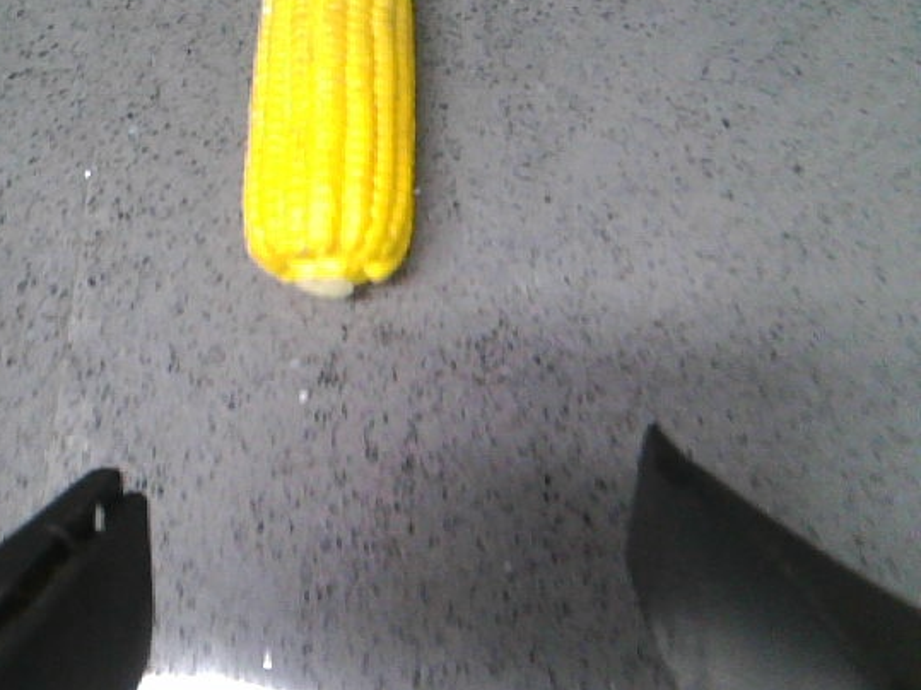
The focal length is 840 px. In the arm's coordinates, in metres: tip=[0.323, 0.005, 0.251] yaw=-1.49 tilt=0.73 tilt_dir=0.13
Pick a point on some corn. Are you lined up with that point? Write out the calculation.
Corn: at (334, 81)
Spot straight below the gripper: (410, 575)
Error right in the picture ~ -0.017 m
Error up in the picture ~ 0.136 m
Picture right, in the arm's axes = (cos(yaw), sin(yaw)) = (cos(-1.49), sin(-1.49)) = (0.081, -0.997)
Picture up, in the arm's axes = (-sin(yaw), cos(yaw)) = (0.997, 0.081)
Move = error right * picture right + error up * picture up = -0.017 * (0.081, -0.997) + 0.136 * (0.997, 0.081) = (0.134, 0.028) m
New position = tip + move = (0.323, 0.005) + (0.134, 0.028) = (0.457, 0.033) m
Length of the move = sqrt(0.134**2 + 0.028**2) = 0.137 m
Lined up (within 0.02 m)? 0.137 >= 0.02, so no
